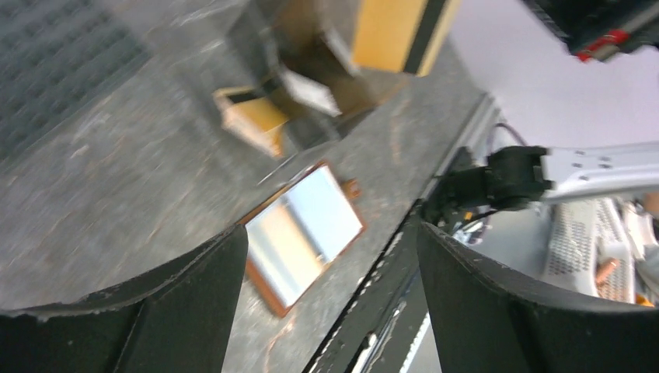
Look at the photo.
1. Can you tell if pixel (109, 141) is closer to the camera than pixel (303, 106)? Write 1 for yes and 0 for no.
1
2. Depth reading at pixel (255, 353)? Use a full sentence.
The scene depth at pixel (255, 353) is 0.317 metres.
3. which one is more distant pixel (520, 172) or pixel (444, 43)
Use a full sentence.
Depth comparison of pixel (520, 172) and pixel (444, 43): the farther is pixel (444, 43).
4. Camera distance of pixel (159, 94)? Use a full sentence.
The estimated depth of pixel (159, 94) from the camera is 0.303 metres.
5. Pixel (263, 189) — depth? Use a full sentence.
The distance between the lens and pixel (263, 189) is 0.353 metres.
